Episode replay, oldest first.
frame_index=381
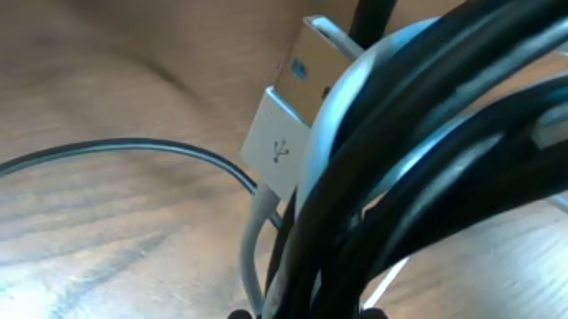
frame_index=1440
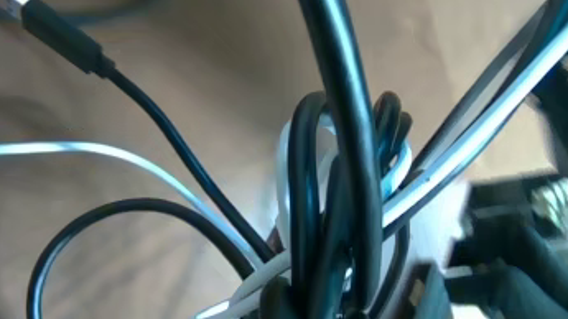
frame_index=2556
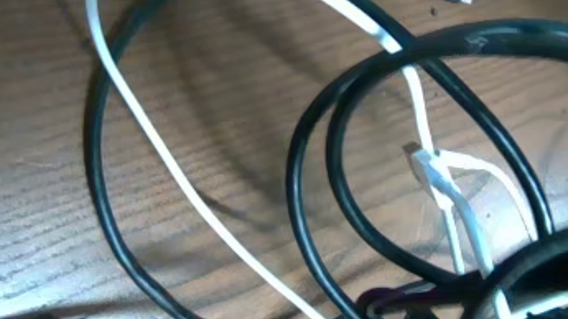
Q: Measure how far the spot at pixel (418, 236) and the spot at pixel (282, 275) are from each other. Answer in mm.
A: Around 83 mm.
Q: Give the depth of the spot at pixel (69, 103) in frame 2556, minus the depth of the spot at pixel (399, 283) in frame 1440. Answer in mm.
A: -333 mm.
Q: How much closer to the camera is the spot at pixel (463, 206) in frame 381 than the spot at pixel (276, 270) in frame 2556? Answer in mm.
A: 142 mm.
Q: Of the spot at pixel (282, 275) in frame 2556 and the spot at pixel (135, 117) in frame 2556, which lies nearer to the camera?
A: The spot at pixel (135, 117) in frame 2556.
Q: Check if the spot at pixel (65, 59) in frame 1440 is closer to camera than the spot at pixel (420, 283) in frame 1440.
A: Yes.
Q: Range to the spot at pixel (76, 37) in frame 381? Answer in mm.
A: Around 260 mm.
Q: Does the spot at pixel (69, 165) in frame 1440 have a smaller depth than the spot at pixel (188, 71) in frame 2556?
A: No.
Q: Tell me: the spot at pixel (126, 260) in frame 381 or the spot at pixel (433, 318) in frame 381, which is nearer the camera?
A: The spot at pixel (126, 260) in frame 381.
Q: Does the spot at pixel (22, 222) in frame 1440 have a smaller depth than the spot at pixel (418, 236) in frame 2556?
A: Yes.
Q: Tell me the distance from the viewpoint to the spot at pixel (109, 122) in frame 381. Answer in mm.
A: Around 268 mm.
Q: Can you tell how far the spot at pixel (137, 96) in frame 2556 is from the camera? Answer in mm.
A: Around 184 mm.
